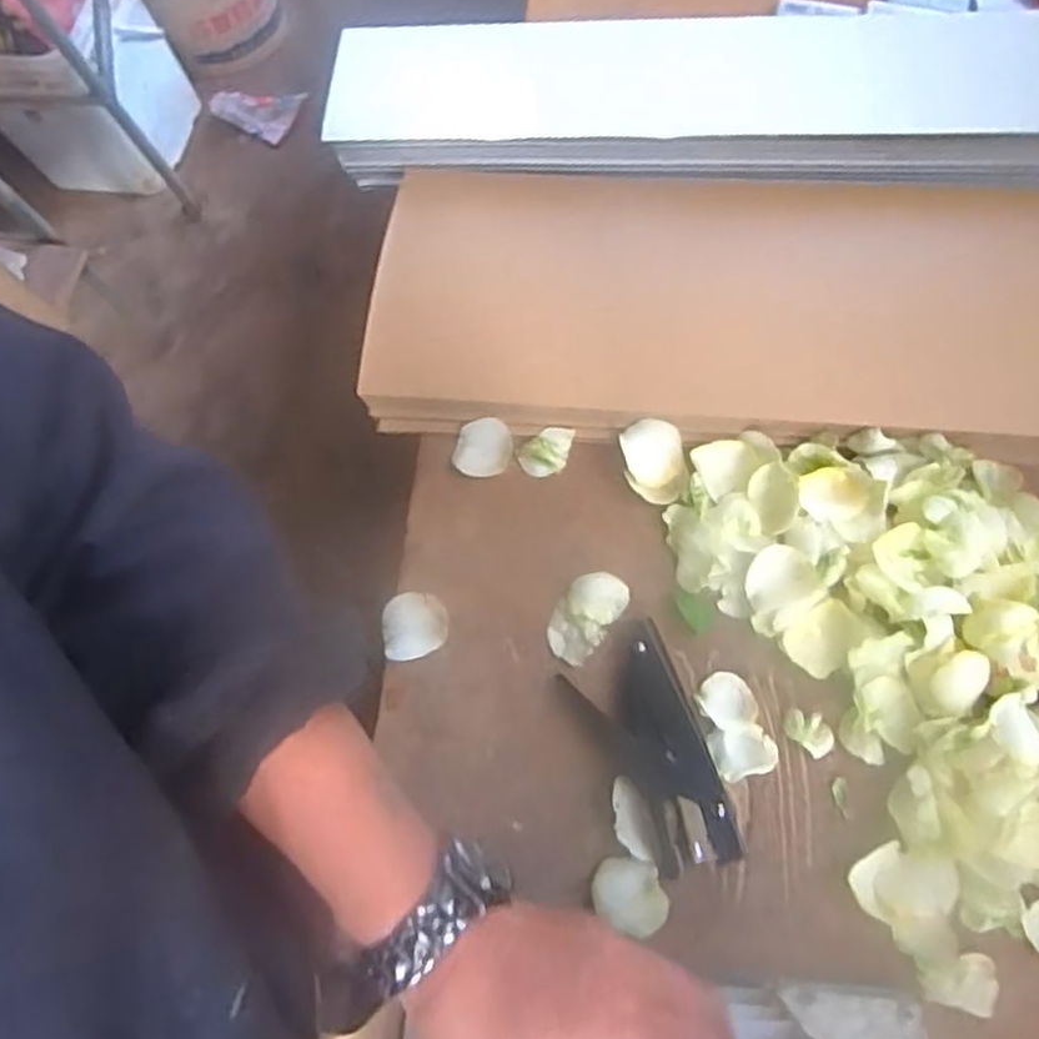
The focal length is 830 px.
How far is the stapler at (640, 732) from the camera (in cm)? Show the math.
Edge pixels: (612, 626), (734, 865)
Real size ~ 17.3 cm
Apparent size = sqrt((734 - 612)**2 + (865 - 626)**2) = 268 px
Depth = focal length * real size / apparent size = 830 * 17.3 / 268 = 53.6 cm
